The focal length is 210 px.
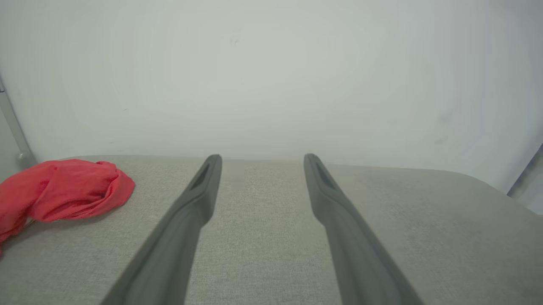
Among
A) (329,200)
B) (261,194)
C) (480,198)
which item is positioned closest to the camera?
(329,200)

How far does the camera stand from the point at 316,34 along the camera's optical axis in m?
0.549

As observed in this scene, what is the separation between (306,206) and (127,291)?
0.319 metres

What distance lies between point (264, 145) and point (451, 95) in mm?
637

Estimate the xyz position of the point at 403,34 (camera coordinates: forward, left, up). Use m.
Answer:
(0.566, -0.375, 0.317)

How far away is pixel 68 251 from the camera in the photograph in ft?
0.767

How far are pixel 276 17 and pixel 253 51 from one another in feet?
0.338

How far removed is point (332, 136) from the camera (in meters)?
0.679

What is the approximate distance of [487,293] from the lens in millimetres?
236

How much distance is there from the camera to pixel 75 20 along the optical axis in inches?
19.13

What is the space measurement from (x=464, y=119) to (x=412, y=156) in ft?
0.710

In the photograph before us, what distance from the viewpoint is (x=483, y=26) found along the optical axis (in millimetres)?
571

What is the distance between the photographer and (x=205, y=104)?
603 mm

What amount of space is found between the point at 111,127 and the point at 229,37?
17.49 inches

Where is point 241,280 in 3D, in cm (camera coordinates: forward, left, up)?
(22.7, 3.2, -15.0)

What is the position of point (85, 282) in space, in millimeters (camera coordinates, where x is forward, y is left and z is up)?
(207, 196, -145)

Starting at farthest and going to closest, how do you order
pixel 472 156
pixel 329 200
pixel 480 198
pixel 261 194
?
pixel 472 156 > pixel 480 198 > pixel 261 194 > pixel 329 200

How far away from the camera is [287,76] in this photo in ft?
1.931

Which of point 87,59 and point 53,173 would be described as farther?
point 87,59

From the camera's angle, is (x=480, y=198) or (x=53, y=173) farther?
(x=480, y=198)

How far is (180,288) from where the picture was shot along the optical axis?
0.199ft

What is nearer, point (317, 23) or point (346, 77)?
point (317, 23)

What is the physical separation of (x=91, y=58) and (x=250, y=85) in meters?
0.427
